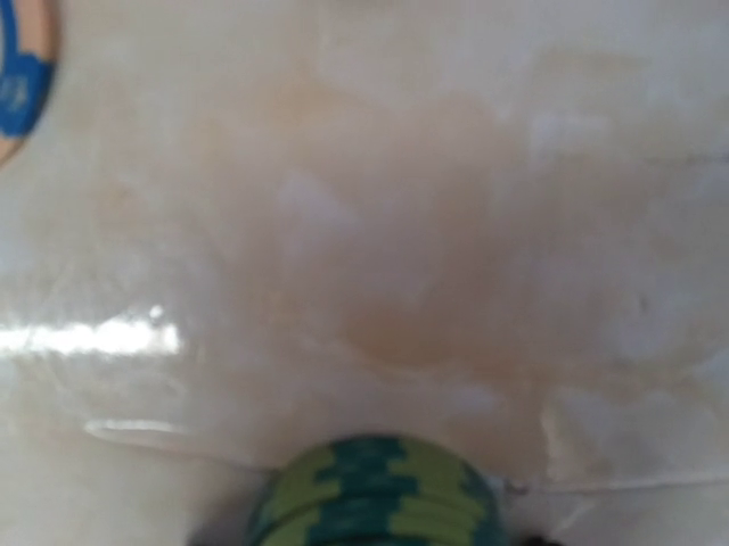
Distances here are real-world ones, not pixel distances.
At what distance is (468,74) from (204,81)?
0.032 meters

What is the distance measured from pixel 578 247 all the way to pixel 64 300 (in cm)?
7.2

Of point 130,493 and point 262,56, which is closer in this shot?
point 262,56

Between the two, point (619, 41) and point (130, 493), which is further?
point (130, 493)

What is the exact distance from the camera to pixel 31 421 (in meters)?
0.084

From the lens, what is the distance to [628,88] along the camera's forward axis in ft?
0.225

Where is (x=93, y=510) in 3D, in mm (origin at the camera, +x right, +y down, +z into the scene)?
(-45, 40, 89)

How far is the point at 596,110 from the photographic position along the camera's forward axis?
0.069m

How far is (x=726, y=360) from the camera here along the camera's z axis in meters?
0.080

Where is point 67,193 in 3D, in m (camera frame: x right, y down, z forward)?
(-0.039, -0.011, 0.073)

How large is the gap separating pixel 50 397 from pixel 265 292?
39 mm

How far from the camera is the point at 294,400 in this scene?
8.2 cm

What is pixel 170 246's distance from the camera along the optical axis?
0.075m

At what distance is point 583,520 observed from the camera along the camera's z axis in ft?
0.294

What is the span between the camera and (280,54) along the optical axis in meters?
0.068

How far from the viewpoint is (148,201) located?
2.88 inches

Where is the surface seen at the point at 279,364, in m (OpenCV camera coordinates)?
(-0.011, 0.013, 0.080)

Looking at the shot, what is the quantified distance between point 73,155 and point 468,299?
0.184 ft

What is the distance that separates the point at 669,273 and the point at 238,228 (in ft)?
0.196

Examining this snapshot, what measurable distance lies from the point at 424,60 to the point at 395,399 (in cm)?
4.6
